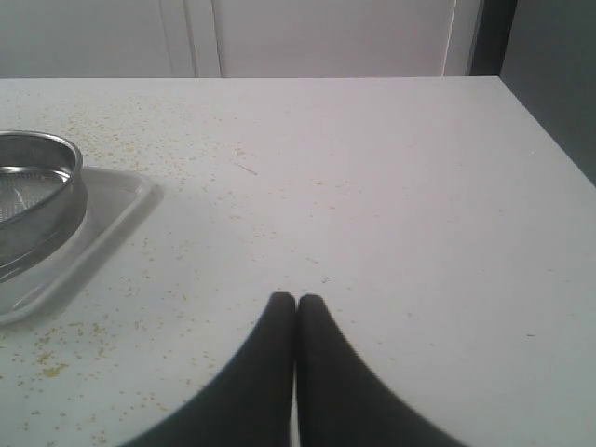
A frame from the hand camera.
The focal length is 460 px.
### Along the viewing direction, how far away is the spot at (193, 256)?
393 mm.

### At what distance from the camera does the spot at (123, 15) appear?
823 mm.

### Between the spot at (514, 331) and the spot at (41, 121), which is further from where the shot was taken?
The spot at (41, 121).

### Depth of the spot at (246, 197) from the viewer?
461 mm.

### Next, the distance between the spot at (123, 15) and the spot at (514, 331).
801 mm.

